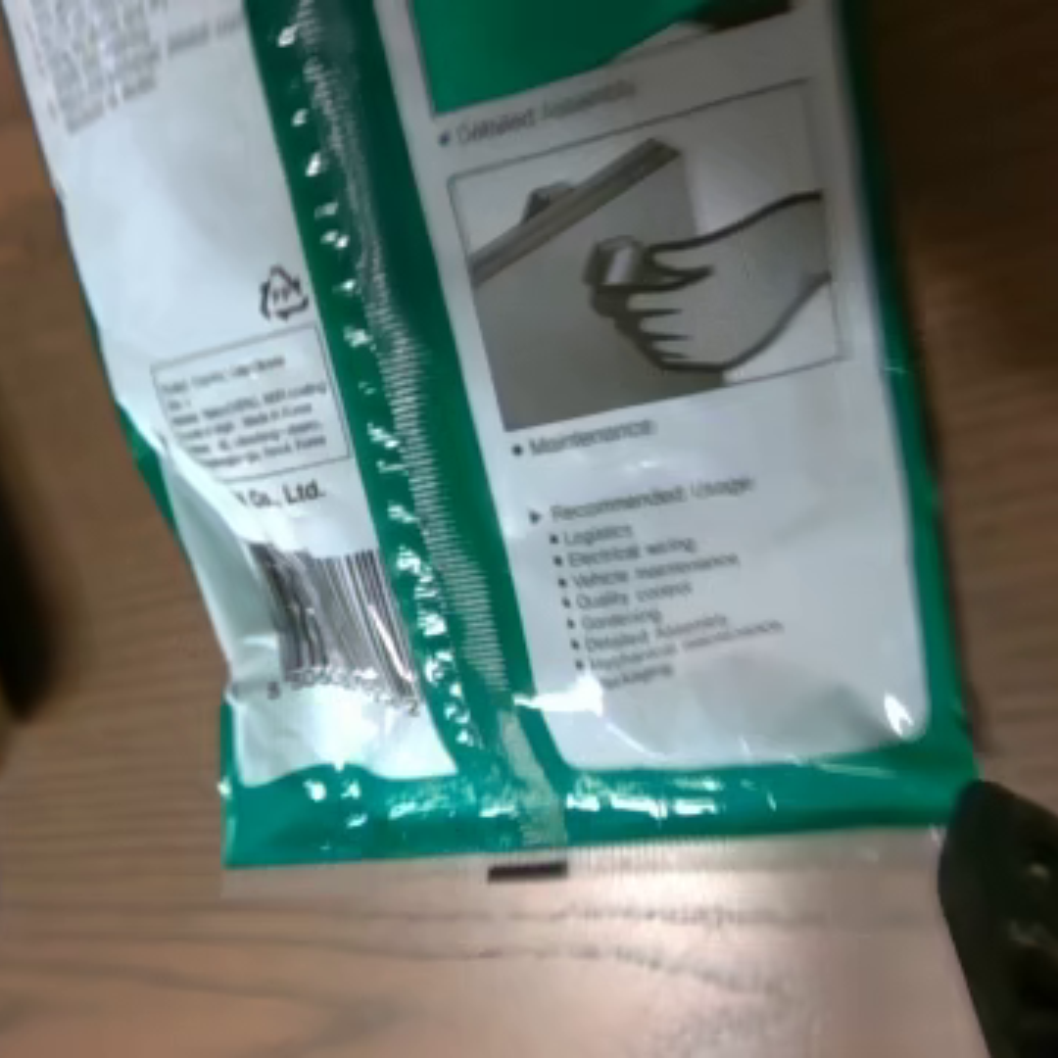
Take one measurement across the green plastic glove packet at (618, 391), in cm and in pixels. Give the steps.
Real span ≈ 12.9 cm
Opposite edges: (140, 458), (903, 352)
Span in pixels = sqrt((903 - 140)^2 + (458 - 352)^2) = 770 px
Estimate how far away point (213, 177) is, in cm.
15.3
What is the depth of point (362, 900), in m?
0.209
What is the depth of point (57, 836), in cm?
23.3
